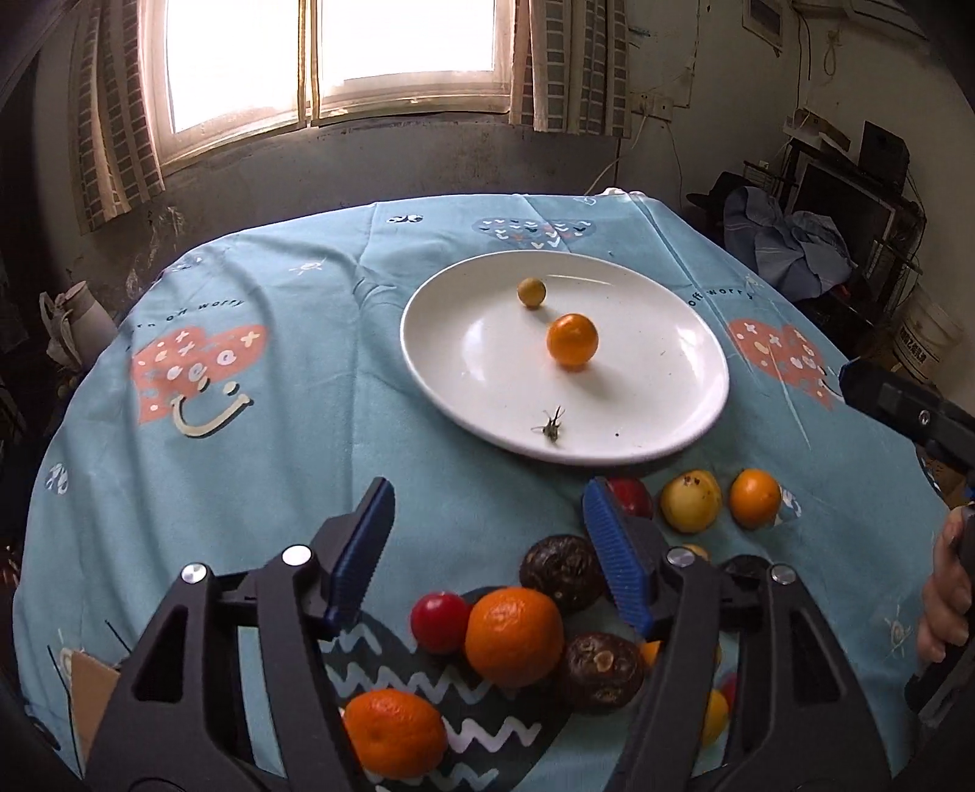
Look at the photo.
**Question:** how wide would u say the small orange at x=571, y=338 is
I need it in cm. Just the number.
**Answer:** 4.0

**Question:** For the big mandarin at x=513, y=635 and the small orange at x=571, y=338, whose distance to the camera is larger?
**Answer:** small orange

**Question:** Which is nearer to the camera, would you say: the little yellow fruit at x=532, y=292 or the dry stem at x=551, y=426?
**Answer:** dry stem

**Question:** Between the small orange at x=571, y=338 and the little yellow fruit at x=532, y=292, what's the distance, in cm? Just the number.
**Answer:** 8.3

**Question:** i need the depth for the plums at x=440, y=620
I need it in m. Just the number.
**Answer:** 0.139

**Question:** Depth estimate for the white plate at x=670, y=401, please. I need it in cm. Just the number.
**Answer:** 25.7

